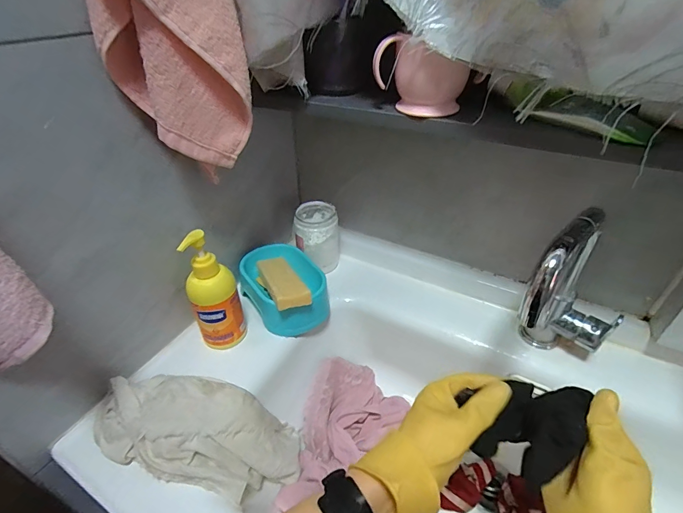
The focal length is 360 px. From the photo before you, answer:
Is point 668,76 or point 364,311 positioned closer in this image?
point 668,76

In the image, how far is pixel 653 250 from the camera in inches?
18.46

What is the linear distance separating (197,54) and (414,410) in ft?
1.301

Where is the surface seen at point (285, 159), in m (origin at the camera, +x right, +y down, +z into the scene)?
(-0.094, -0.162, 0.609)

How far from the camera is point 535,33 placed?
26.9cm

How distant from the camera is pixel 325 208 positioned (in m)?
0.635

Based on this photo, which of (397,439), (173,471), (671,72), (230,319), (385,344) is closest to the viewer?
(671,72)

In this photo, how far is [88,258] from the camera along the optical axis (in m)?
0.390

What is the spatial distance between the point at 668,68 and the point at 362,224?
1.422ft

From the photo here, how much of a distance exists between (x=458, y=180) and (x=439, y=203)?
0.148ft

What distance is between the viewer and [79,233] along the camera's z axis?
14.85 inches

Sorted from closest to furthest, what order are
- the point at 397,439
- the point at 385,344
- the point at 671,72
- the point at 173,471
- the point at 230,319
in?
1. the point at 671,72
2. the point at 397,439
3. the point at 173,471
4. the point at 230,319
5. the point at 385,344

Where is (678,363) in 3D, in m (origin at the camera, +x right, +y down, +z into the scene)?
(0.429, 0.136, 0.468)

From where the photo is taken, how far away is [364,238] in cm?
63.6

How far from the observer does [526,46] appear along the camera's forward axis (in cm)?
27.8

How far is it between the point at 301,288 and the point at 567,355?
374mm

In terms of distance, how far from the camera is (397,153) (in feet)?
1.901

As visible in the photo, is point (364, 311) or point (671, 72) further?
point (364, 311)

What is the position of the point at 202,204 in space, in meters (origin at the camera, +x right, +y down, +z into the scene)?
(-0.196, -0.073, 0.509)

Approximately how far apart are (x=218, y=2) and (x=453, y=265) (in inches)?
18.39

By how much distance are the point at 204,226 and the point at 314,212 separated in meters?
0.192

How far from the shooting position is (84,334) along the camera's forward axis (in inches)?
15.90

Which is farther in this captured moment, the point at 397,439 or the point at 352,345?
the point at 352,345
